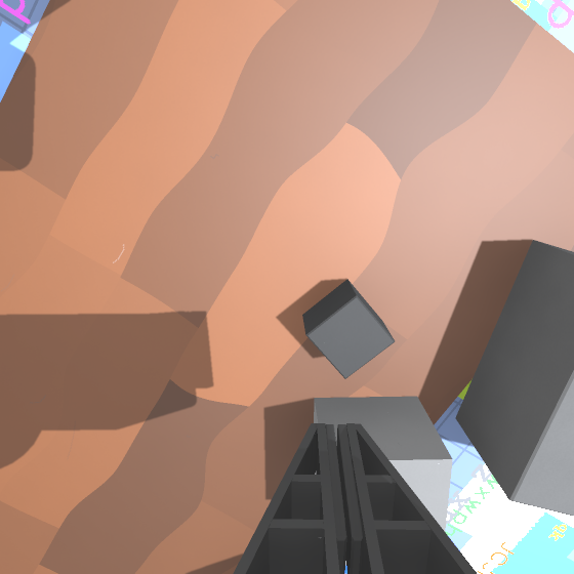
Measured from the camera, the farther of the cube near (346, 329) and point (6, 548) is point (6, 548).
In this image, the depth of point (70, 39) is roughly 18.7 cm.
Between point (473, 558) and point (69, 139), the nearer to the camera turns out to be point (69, 139).
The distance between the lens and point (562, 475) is 17.8 cm.
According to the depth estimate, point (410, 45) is 19.1 cm from the camera.
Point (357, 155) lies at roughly 20.2 cm from the camera.
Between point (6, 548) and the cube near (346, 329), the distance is 20.8 cm.
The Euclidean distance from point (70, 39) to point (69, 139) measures 3.6 cm.
